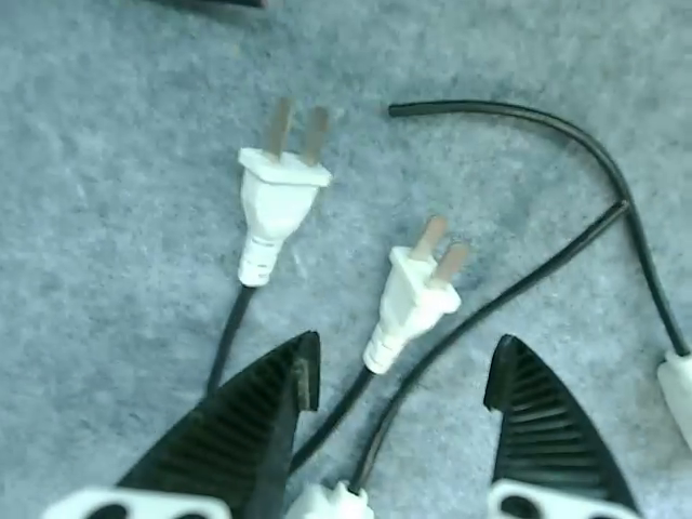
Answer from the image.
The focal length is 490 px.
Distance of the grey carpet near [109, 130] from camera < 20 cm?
Yes
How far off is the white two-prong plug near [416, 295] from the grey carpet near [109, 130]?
Around 9.9 cm
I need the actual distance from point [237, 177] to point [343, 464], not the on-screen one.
Around 10.7 cm
